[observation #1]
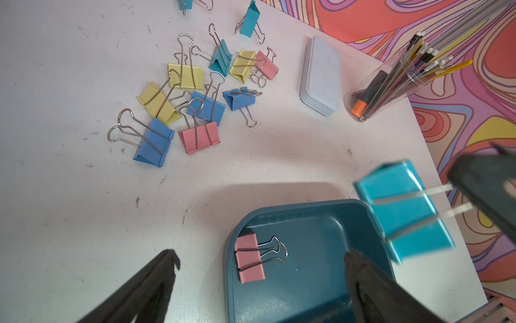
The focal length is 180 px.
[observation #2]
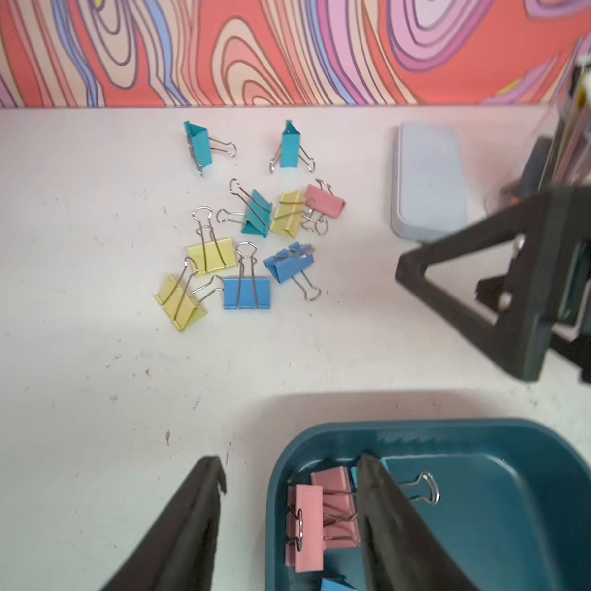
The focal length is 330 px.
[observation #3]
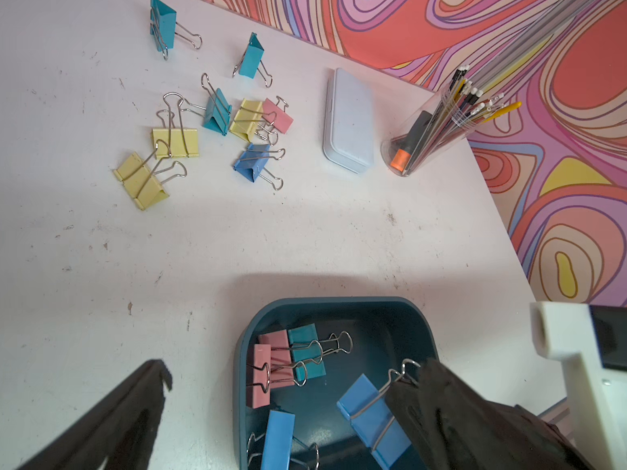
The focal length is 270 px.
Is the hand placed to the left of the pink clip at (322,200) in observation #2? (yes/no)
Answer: yes
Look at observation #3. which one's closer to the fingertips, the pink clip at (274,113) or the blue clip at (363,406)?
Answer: blue clip
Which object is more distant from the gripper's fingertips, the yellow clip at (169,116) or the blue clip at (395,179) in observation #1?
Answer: yellow clip
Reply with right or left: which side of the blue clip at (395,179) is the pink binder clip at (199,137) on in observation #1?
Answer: left
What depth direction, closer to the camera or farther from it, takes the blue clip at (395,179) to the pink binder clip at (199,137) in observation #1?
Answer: farther
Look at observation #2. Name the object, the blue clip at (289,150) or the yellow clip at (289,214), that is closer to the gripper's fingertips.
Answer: yellow clip
